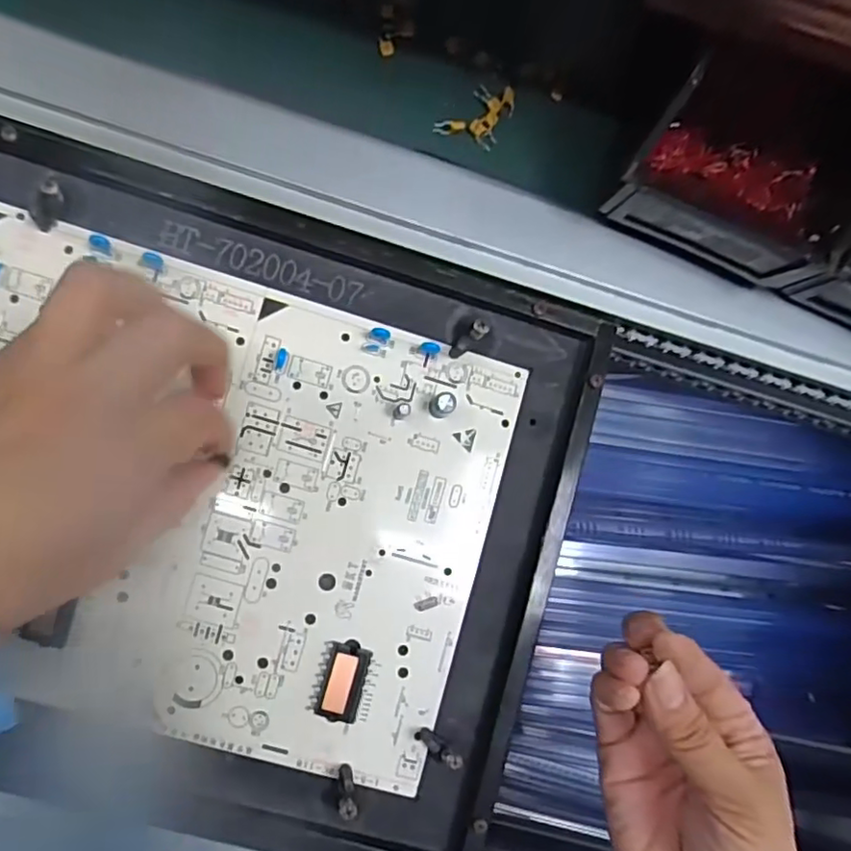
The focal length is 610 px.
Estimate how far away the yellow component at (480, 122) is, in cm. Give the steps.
Edge pixels: (432, 130), (513, 88)
Physical size ≈ 4.5 cm
Size in the image = √((513 − 432)² + (130 − 88)²) = 91 px
Depth = focal length × physical size / size in the image = 610 × 4.5 / 91 = 30.2 cm
